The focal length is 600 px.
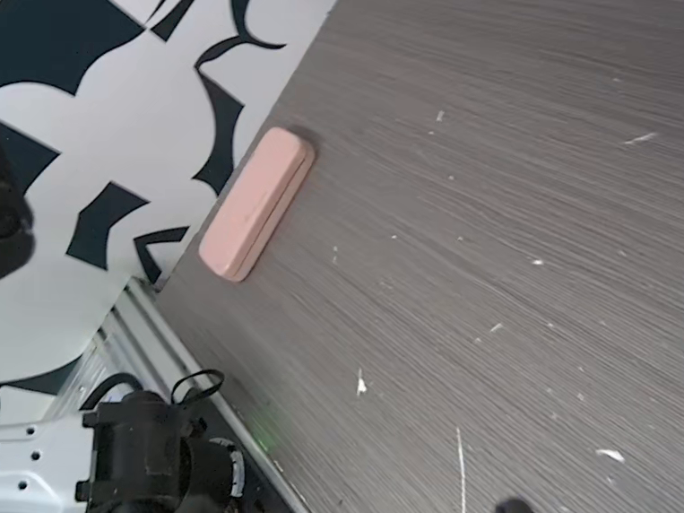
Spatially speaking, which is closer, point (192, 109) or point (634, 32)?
point (634, 32)

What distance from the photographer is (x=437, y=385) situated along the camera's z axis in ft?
1.61

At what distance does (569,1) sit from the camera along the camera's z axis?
1.712 feet

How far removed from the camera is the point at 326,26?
0.74 meters

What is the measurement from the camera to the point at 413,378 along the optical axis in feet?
1.66

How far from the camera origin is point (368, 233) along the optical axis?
0.58 metres

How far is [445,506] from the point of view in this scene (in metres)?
0.46

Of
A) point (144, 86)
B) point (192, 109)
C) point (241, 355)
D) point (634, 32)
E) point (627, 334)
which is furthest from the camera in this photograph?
point (192, 109)

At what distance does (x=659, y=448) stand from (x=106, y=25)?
642 mm

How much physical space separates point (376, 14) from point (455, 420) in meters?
0.44

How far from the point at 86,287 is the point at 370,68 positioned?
43.9cm

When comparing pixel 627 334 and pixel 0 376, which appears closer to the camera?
pixel 627 334

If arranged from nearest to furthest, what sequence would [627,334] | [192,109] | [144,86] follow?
[627,334]
[144,86]
[192,109]

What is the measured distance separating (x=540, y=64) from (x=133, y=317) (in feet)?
1.82

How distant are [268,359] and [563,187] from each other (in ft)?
1.05

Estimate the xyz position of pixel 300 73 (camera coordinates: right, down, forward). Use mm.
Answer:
(-52, -217, 737)

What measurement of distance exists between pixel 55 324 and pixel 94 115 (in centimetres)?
25.4

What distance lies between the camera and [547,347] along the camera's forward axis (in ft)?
1.46

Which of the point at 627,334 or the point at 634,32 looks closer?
the point at 627,334

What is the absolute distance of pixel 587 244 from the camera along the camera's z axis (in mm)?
447

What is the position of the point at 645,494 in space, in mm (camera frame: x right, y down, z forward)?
(186, 134, 380)

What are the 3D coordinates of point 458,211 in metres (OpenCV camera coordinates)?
(0.103, -0.039, 0.528)

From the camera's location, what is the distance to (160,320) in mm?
742
